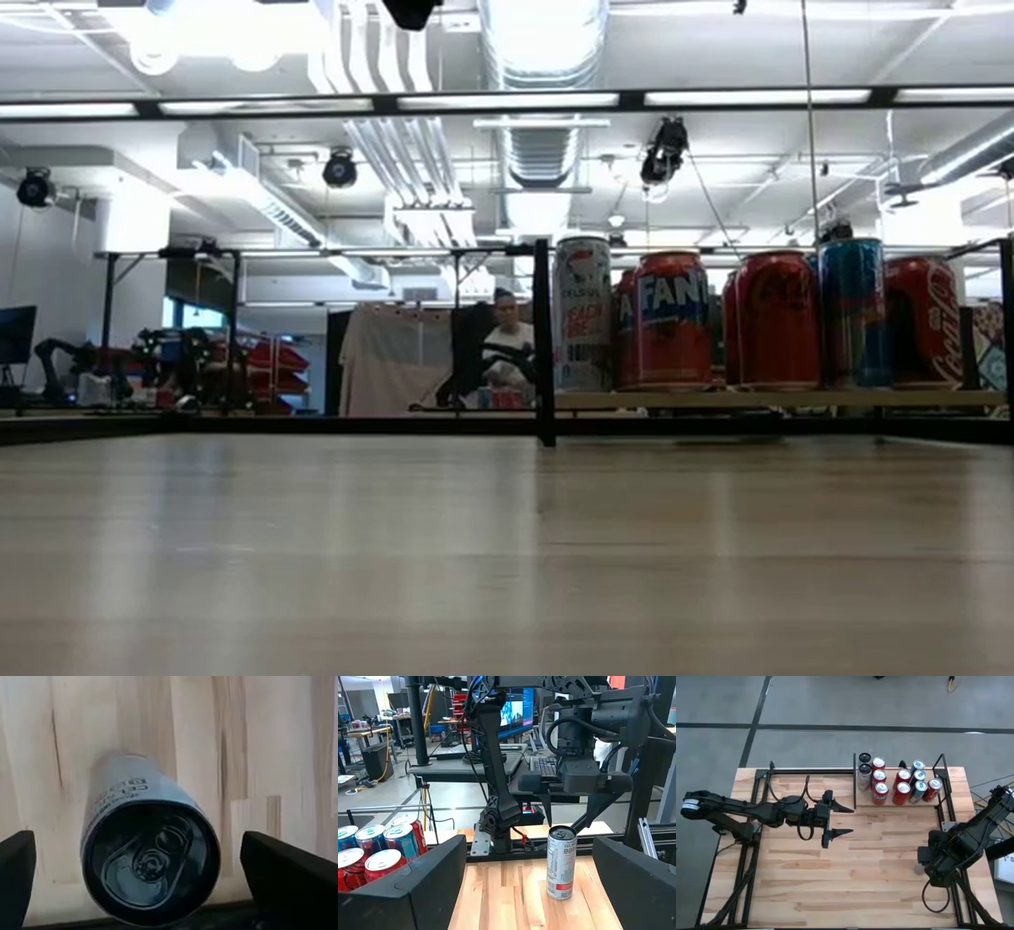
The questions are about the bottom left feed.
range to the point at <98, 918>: 0.309m
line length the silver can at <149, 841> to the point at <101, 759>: 0.153m
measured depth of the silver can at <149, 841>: 0.135m
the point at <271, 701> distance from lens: 0.286m
